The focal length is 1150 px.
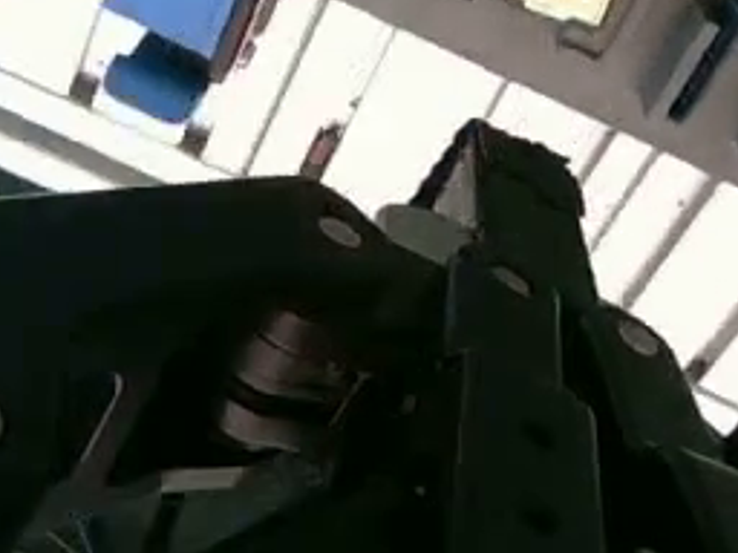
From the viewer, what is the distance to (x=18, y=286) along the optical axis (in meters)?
0.091

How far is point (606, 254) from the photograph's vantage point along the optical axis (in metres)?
0.401

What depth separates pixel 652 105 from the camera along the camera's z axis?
336 mm

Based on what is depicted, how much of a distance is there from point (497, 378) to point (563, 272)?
4.1 centimetres

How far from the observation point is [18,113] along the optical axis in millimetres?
397

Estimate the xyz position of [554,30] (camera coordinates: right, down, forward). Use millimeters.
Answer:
(57, -75, 347)

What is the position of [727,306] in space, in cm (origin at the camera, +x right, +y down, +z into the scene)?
(12.9, 1.1, 40.5)

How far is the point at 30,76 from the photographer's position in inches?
15.31

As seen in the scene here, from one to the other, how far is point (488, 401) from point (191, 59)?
0.130 meters

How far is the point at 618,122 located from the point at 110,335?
0.291m

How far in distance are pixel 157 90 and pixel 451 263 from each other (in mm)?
95

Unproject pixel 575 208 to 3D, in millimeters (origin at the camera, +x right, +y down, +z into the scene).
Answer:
(28, -9, 156)

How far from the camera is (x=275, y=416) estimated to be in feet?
0.378

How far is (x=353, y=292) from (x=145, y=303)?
0.023m

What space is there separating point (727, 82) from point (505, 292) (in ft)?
0.841

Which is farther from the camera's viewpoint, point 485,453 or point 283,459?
point 283,459

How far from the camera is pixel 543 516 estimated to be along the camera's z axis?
3.39 inches

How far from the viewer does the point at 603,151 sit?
1.242ft

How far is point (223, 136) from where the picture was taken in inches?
15.44
